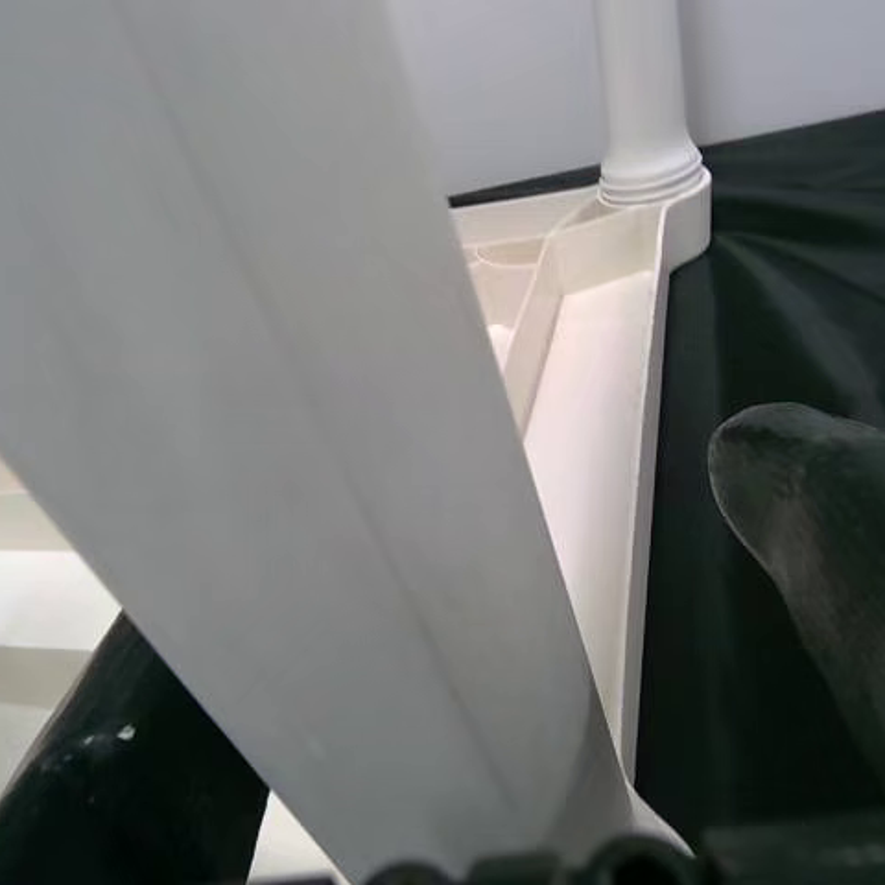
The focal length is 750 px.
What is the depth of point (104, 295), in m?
0.06
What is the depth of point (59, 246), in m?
0.06
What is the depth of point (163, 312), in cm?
6.4
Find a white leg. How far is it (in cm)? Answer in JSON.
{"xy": [155, 229], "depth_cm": 6.2}
